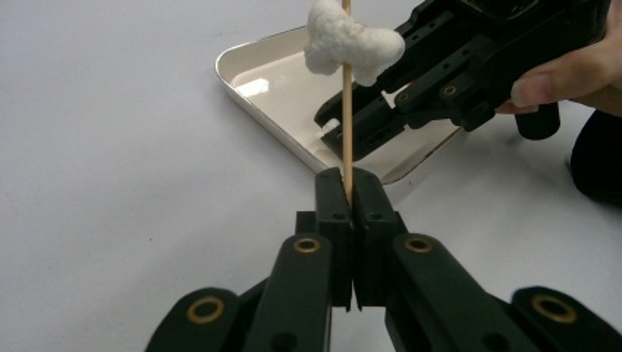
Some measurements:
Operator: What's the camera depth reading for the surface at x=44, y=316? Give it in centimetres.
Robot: approx. 12.0cm
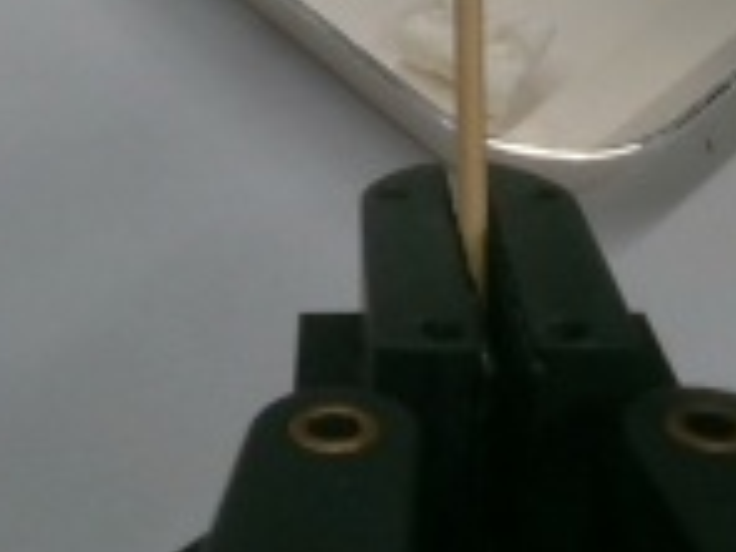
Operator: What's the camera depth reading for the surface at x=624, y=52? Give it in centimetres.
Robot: approx. 20.6cm
